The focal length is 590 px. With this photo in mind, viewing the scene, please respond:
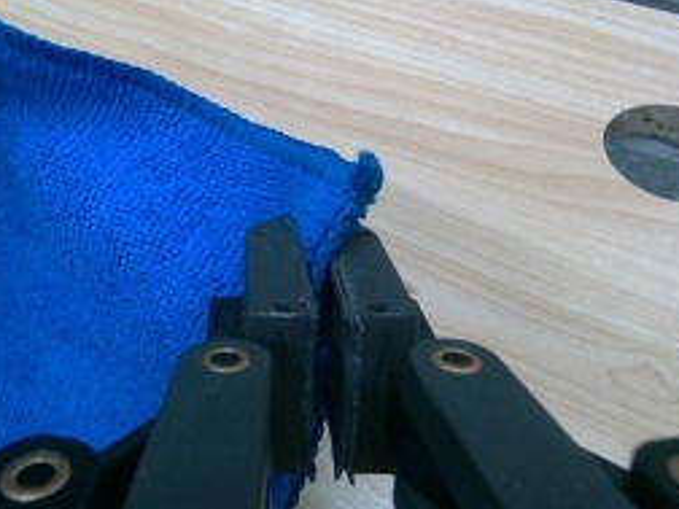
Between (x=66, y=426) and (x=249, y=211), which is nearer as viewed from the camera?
(x=249, y=211)

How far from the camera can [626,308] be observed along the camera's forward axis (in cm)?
20.8

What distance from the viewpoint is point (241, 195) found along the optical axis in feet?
0.34

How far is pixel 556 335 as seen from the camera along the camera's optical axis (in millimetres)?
203

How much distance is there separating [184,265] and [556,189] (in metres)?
0.17

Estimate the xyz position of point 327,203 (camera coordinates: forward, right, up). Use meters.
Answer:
(0.098, -0.002, 0.009)

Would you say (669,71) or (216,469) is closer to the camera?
(216,469)

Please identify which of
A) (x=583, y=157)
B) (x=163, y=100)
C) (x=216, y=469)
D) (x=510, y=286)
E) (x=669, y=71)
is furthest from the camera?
(x=669, y=71)

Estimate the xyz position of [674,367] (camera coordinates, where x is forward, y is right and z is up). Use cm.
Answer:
(19.8, 10.2, -3.5)

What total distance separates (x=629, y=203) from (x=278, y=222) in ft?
0.58

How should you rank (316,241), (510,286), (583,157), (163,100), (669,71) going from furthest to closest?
(669,71) → (583,157) → (510,286) → (163,100) → (316,241)

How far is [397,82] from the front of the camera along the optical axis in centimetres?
26.3

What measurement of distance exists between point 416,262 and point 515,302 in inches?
1.39

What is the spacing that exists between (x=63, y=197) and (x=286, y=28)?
186 millimetres

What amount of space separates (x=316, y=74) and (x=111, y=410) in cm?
18.7

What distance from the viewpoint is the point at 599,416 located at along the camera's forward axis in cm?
19.0

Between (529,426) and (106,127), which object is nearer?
(529,426)

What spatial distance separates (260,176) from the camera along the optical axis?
104 mm

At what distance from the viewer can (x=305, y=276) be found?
0.271ft

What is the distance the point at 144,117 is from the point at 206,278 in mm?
44

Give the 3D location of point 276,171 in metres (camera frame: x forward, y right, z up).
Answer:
(0.103, -0.011, 0.015)

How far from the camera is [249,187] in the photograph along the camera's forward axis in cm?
10.4

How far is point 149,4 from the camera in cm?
29.2
